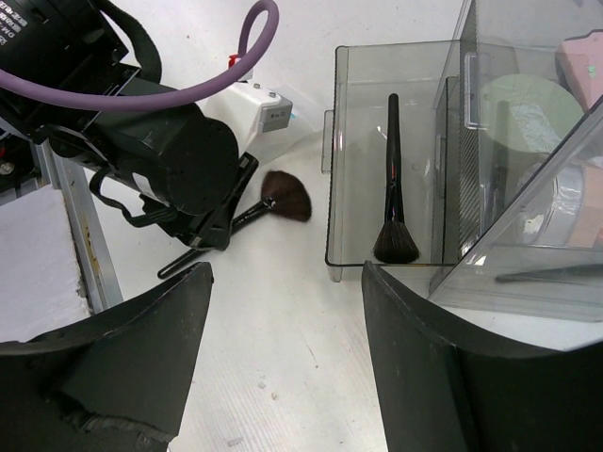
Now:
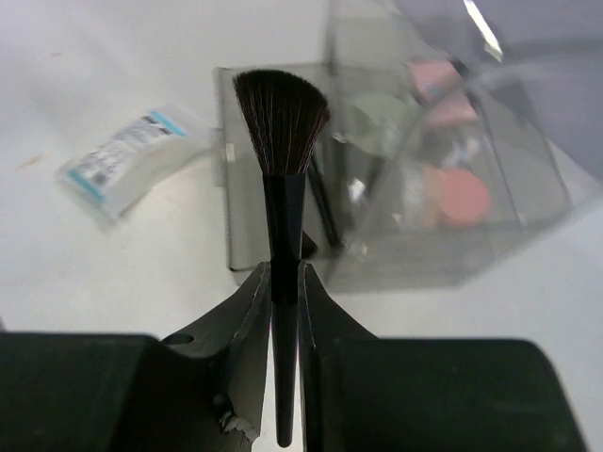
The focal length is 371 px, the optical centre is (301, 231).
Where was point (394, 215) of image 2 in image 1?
[532, 223]
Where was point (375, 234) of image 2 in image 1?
[505, 246]
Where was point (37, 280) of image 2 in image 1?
[150, 245]
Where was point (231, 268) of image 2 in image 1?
[327, 262]
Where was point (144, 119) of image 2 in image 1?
hidden
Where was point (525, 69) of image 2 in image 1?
out of view
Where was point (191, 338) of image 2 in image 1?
on the gripper
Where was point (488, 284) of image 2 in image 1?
out of view
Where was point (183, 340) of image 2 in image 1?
on the gripper
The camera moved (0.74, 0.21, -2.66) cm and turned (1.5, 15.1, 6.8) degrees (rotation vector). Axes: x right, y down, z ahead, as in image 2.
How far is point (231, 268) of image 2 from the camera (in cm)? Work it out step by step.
Same point in image 1: (327, 262)
Lens distortion: small
With the camera's turn undone = (327, 262) rotated by (-1.5, -15.1, -6.8) degrees = (233, 275)
Disparity in y = 275 − 268 = 7 px, too small to triangulate
Depth ≈ 40.8 cm
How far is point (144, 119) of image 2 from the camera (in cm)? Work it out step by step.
Same point in image 1: hidden, so can't triangulate
Depth ≈ 44.7 cm
